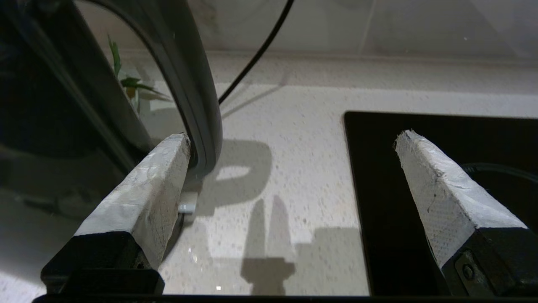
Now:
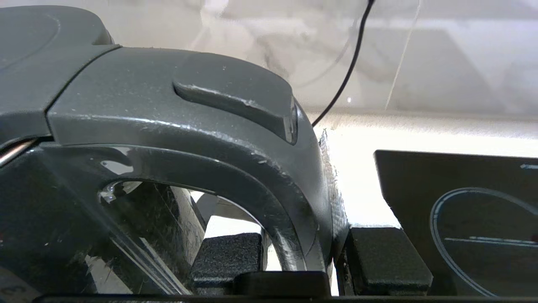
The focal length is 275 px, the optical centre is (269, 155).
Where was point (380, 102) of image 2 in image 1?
[352, 39]
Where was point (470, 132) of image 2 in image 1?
[472, 86]
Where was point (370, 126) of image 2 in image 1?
[339, 79]
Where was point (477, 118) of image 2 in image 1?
[484, 65]
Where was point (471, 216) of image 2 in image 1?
hidden
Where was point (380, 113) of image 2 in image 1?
[352, 58]
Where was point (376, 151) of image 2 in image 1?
[347, 112]
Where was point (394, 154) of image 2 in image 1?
[371, 115]
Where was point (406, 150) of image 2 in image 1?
[387, 112]
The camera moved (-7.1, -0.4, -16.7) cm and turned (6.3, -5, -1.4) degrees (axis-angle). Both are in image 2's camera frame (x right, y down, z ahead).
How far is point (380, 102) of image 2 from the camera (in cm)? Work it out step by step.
In image 1: (352, 39)
Lens distortion: small
Without the rotation = (352, 39) rotated by (-6.3, 5, 1.4) degrees = (378, 73)
Shift in y = 73 - 102 = -29 px
Pixels from centre = 73 - 155 = -82 px
Depth = (focal length · move down - pixels from centre · move ahead) / shift = (275 · (-0.4) - (-82) · (-16.7)) / (-29) = (-110 - 1369.4) / (-29) = -1479.4 / (-29) = 51.0 cm
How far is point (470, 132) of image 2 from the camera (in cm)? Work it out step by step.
In image 1: (472, 86)
Lens distortion: small
Without the rotation = (472, 86) rotated by (-6.3, 5, 1.4) degrees = (508, 119)
Shift in x = 508 - 470 = 38 px
Pixels from centre = 508 - 269 = 239 px
Depth = (focal length · move right - pixels from centre · move ahead) / shift = (275 · (-7.1) - 239 · (-16.7)) / 38 = (-1952.5 - (-3991.3)) / 38 = 2038.8 / 38 = 53.7 cm
